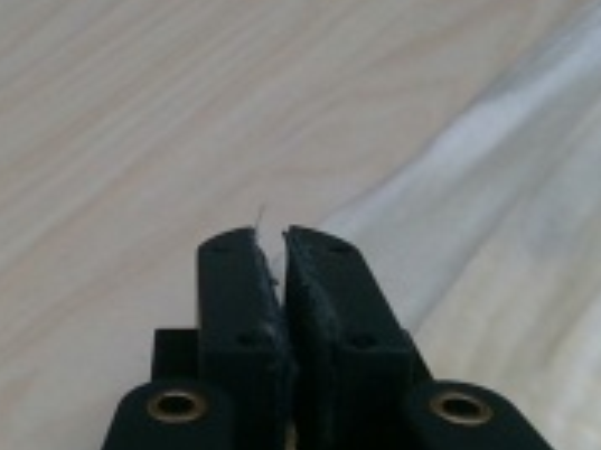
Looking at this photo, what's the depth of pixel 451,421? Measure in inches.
2.9 in from the camera.
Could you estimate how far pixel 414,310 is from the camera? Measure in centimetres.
I'd say 18.2 cm.
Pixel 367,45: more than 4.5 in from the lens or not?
yes
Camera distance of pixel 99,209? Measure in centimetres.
Maybe 20.7 cm.
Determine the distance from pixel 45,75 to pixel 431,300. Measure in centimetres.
That's roughly 15.0 cm.
